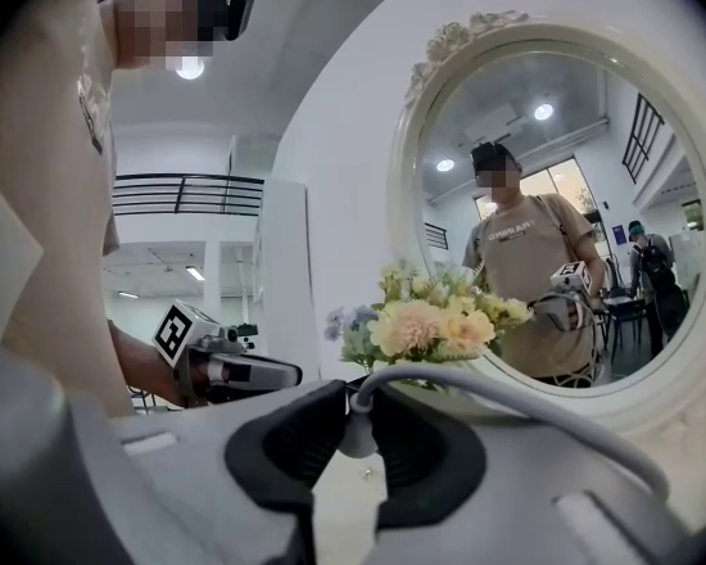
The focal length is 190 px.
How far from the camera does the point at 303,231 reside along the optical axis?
3.608 feet

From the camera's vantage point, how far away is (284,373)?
0.201m

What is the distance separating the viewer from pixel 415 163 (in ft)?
1.180

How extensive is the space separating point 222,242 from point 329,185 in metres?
2.717

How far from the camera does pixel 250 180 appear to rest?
10.387 ft

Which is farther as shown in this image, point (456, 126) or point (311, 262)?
point (311, 262)

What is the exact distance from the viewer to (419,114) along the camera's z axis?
320 mm

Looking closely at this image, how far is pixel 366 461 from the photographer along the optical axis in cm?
27.9

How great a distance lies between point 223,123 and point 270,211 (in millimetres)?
4064

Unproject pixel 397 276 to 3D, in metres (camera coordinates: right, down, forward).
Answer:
(0.073, -0.010, 0.313)

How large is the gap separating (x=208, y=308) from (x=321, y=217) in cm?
256.8

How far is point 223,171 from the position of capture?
10.111ft

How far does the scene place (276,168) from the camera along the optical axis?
2.576m

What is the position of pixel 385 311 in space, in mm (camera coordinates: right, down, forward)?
(46, 40, 266)

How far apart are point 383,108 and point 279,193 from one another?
2.747 ft

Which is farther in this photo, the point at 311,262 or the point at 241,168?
the point at 241,168

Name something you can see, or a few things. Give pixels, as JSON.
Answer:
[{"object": "grey cable", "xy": [514, 401]}]

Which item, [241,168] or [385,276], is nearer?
[385,276]
